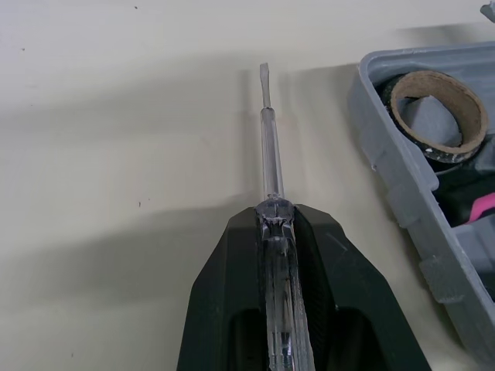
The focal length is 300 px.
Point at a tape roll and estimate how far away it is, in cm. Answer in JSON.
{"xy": [420, 84], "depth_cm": 12.3}
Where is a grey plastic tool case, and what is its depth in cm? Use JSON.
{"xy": [451, 251], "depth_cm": 8.8}
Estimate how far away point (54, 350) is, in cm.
8.1
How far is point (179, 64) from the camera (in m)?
0.13
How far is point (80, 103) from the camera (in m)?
0.12
